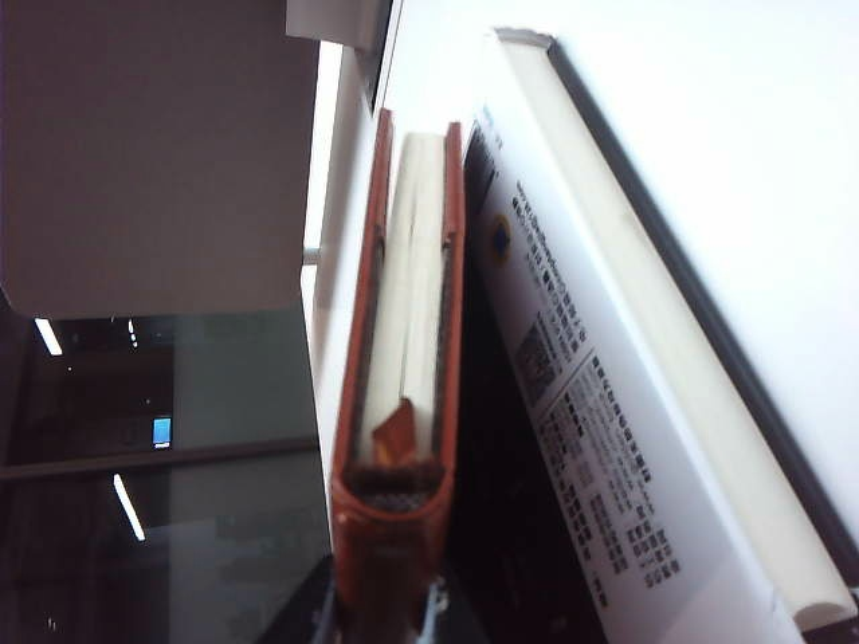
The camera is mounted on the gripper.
- can u tell if the printed black book seen at (591,404) is left or right of gripper
- Pretty sure it's right.
- After a 2 centimeters push forward along its pointing axis, is the end effector still shy of the printed black book seen at (591,404)? Write 1 for yes and 0 for no.
- 1
